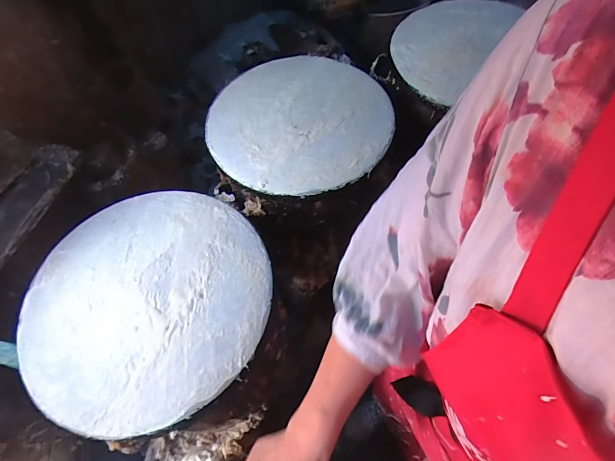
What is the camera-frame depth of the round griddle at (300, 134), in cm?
72.3
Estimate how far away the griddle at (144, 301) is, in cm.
54.8
